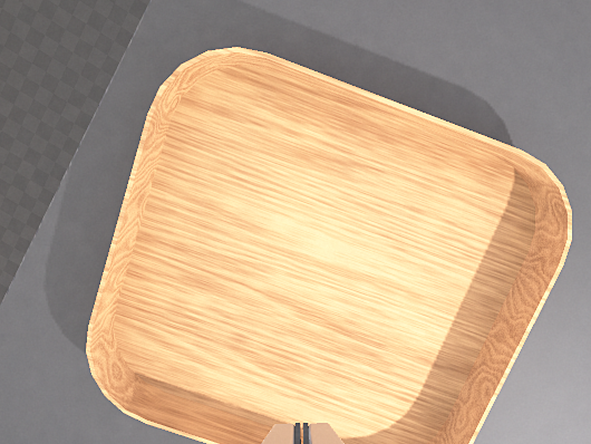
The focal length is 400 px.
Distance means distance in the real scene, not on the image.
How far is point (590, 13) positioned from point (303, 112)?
0.679 ft

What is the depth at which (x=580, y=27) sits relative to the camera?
0.929ft

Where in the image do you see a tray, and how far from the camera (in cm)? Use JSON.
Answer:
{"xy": [321, 268], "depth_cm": 30.9}

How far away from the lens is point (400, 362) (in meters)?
0.32

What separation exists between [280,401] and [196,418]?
6.7 centimetres

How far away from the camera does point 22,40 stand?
3.337 ft

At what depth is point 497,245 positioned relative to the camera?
30.5 cm

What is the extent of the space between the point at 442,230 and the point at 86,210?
27.0cm

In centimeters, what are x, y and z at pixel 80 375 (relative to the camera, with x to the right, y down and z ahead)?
(-17.8, 12.7, 32.9)

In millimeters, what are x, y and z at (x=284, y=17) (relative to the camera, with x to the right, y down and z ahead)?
(-7, -142, 285)

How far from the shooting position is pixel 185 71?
0.26 meters

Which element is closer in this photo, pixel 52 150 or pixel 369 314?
pixel 369 314

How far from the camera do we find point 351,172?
0.976 feet

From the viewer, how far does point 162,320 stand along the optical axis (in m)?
0.32

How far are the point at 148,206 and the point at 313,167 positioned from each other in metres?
0.13

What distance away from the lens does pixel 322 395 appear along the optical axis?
1.070ft
